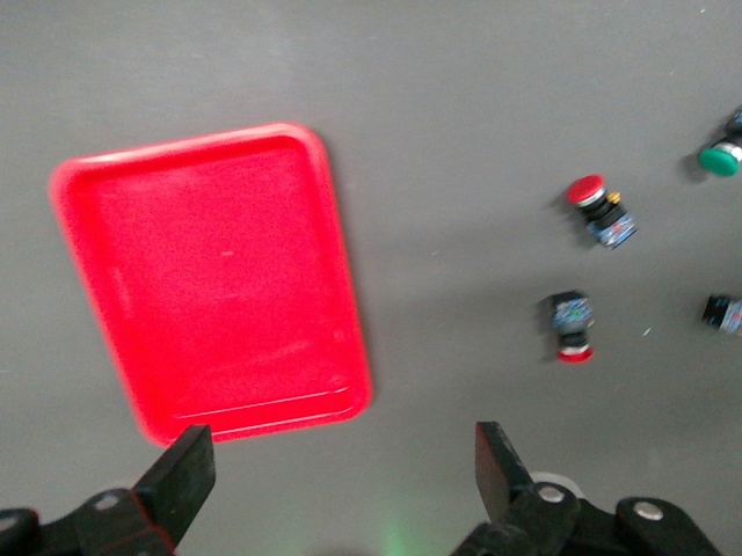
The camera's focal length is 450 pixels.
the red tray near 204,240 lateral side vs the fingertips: left
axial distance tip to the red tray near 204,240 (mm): 316
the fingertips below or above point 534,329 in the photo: below
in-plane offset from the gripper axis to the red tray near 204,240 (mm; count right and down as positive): -169, -80
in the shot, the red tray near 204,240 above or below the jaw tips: above
